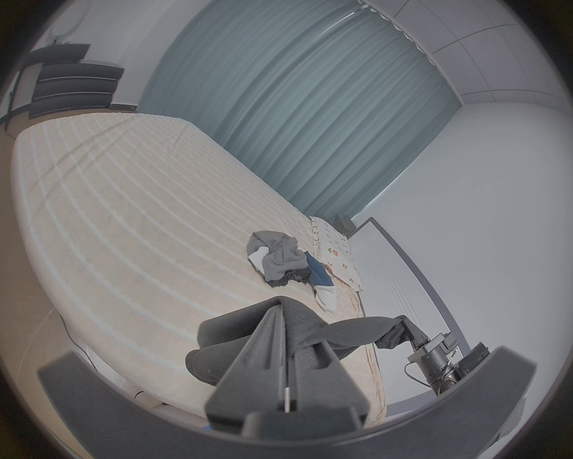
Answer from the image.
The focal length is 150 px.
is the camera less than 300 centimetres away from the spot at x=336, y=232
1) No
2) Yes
2
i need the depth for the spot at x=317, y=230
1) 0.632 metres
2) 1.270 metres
2
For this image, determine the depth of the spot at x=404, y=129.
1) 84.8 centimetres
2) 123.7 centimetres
2
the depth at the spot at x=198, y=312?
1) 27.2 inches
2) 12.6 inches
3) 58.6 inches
2
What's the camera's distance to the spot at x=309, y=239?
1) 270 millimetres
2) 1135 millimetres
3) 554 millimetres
2
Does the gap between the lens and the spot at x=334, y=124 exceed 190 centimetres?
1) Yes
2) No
2
